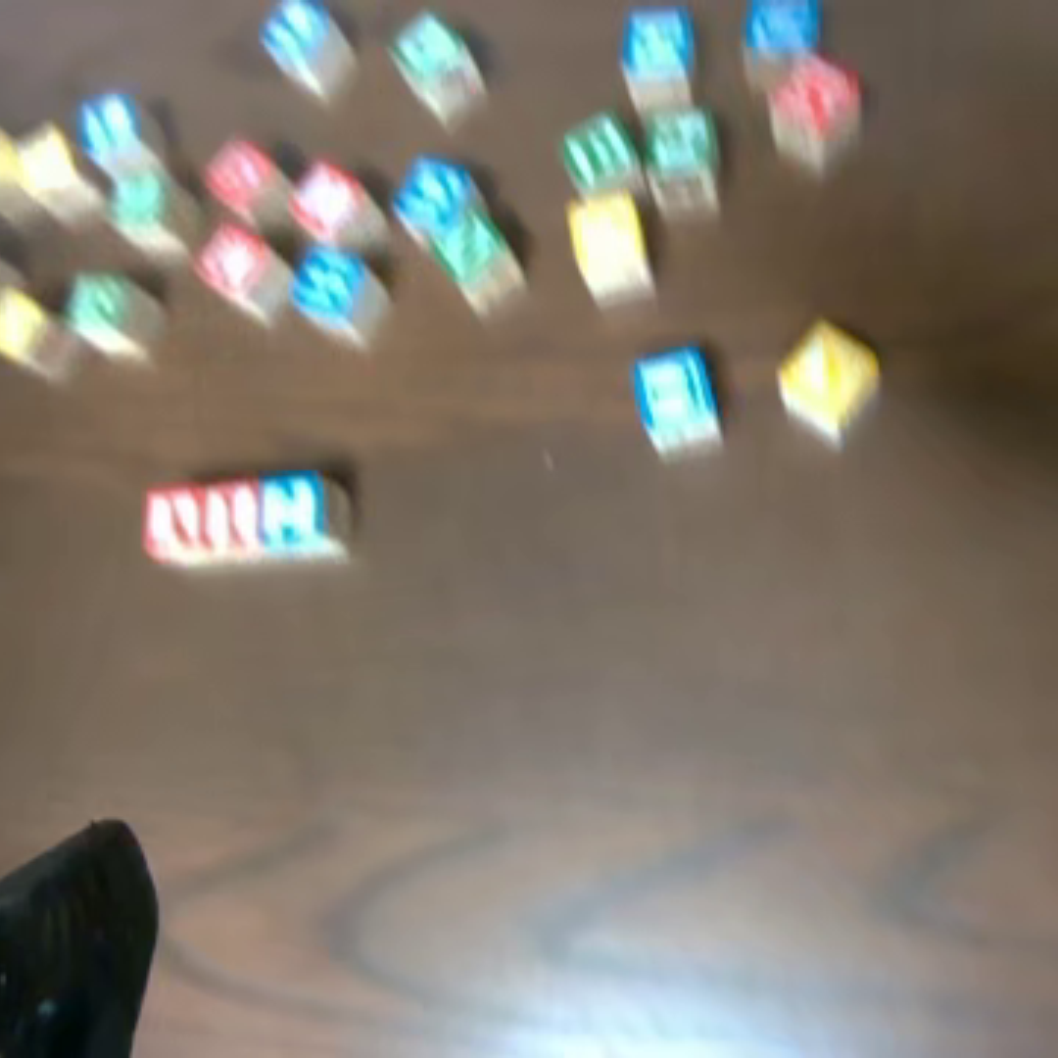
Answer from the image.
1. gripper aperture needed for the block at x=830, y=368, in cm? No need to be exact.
4 cm.
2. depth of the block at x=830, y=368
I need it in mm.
391 mm.
